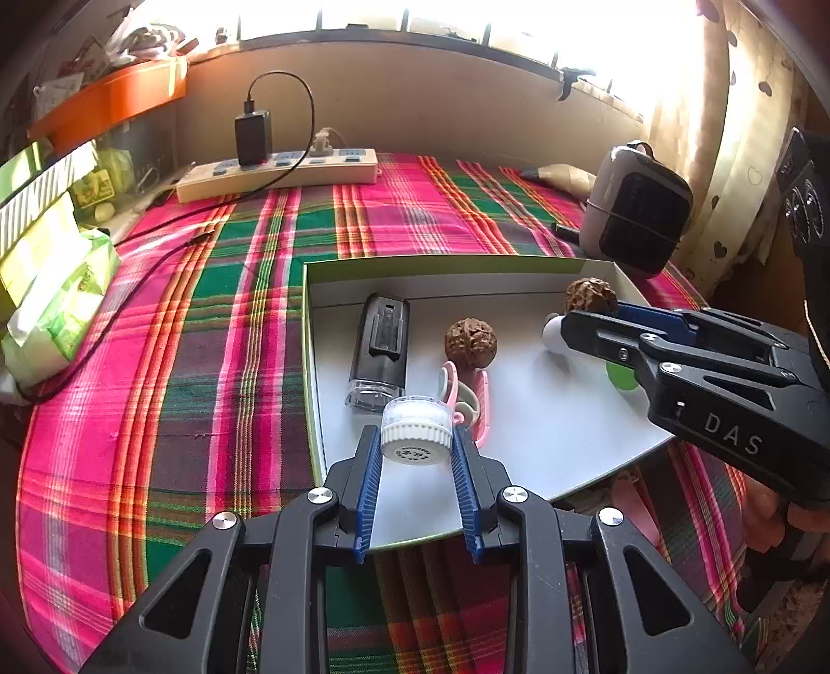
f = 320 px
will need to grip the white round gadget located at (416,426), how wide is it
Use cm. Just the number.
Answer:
2.6
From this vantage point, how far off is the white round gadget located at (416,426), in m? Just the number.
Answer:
0.110
